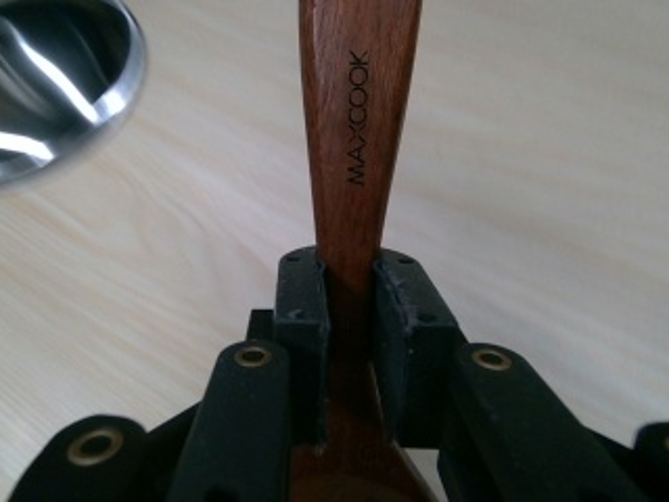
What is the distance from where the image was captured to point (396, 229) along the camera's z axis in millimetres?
195

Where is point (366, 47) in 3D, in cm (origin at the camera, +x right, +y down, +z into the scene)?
(0.5, -3.3, 7.4)

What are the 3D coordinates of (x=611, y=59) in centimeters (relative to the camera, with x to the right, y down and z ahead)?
(13.3, -9.2, 22.9)

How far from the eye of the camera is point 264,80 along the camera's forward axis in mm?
231

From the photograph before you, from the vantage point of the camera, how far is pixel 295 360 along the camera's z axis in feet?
0.229

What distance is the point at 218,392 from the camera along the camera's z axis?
2.34 inches

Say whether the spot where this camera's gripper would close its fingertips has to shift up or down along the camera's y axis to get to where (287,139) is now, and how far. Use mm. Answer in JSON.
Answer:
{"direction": "up", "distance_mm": 60}

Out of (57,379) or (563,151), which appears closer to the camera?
(57,379)

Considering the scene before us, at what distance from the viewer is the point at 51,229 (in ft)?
0.653

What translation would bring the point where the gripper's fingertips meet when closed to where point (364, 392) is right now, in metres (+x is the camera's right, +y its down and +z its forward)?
(0.005, 0.020, -0.026)

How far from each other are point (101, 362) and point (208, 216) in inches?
2.94

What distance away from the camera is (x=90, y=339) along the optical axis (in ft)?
0.585

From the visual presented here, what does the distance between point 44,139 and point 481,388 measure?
0.234 metres

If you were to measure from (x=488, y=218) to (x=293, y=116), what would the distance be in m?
0.102

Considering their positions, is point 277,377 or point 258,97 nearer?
point 277,377

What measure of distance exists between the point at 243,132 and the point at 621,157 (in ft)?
0.556

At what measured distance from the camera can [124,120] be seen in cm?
22.3

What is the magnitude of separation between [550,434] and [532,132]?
0.186m

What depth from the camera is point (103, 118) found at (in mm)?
219

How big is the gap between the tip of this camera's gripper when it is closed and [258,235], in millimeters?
90

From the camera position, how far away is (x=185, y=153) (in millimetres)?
214

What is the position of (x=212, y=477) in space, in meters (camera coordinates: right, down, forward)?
(-0.013, 0.023, 0.046)

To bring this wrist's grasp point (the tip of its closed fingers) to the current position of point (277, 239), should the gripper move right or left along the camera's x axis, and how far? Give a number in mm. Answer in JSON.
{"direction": "left", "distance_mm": 25}

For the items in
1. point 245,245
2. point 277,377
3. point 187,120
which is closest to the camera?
point 277,377

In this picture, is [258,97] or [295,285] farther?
[258,97]

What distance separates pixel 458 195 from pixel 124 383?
158mm

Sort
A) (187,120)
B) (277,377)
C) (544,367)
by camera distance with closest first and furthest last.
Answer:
(277,377)
(544,367)
(187,120)
